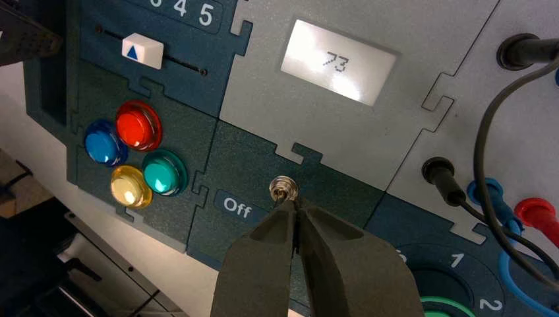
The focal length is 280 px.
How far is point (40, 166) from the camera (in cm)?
35.9
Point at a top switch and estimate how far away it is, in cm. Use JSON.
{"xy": [142, 49], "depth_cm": 14.3}
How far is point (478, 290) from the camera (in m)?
0.148
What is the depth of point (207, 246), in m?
0.197
